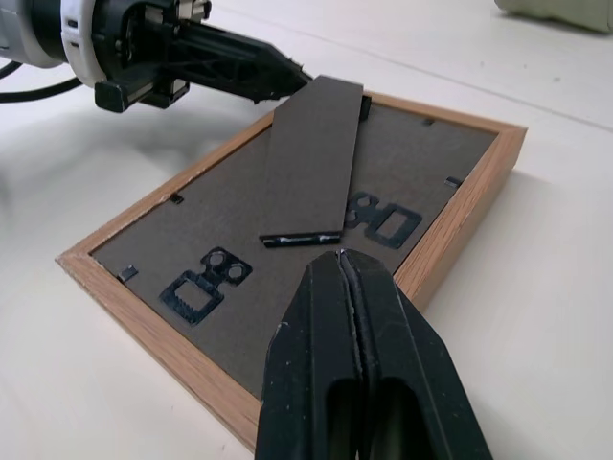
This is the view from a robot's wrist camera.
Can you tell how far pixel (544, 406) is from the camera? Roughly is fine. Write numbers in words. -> Twelve centimetres.
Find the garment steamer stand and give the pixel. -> Can't see any garment steamer stand.
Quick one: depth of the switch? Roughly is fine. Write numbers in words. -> Not in the image.
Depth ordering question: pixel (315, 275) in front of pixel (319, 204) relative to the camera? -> Yep.
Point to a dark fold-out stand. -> (312, 157)
